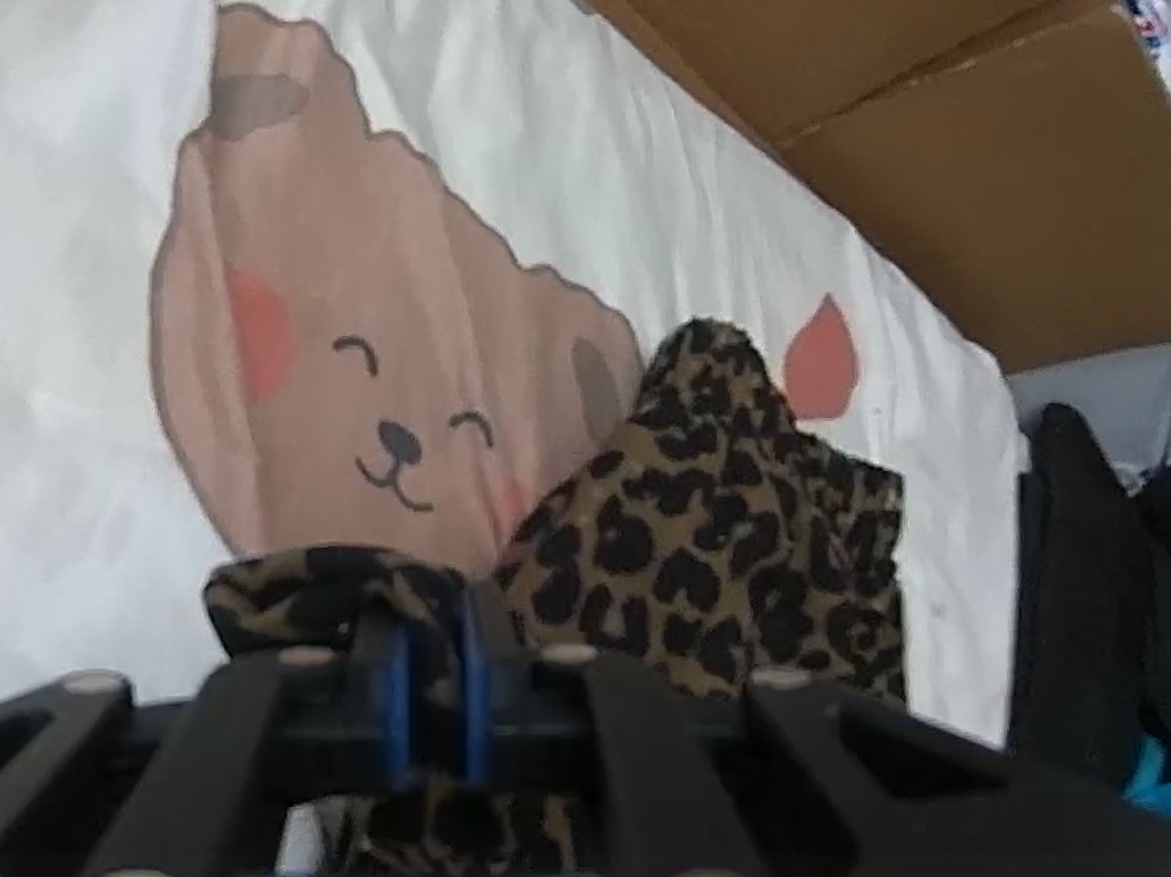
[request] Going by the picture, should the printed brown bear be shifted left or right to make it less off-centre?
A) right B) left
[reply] A)
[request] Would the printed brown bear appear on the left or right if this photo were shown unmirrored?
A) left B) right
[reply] A)
